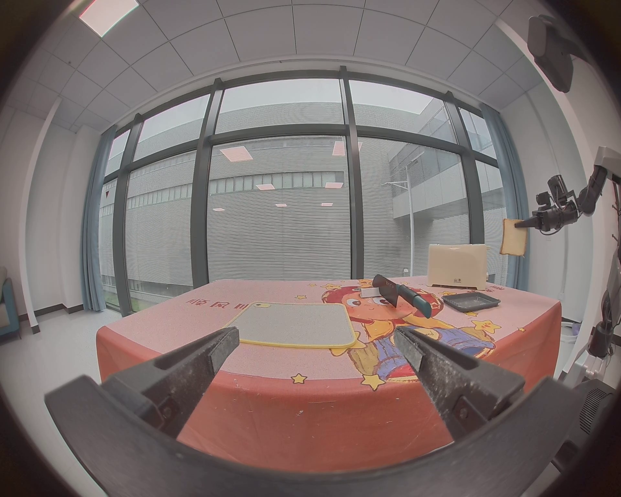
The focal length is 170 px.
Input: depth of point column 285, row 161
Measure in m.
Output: 1.50
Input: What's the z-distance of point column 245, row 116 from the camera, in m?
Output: 1.48
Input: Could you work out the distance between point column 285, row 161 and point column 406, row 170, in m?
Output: 1.19
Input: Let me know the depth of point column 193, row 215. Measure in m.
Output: 1.38
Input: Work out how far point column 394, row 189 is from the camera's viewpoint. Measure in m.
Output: 1.46
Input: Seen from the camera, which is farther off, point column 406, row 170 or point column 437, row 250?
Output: point column 406, row 170
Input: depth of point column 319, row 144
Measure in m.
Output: 1.48
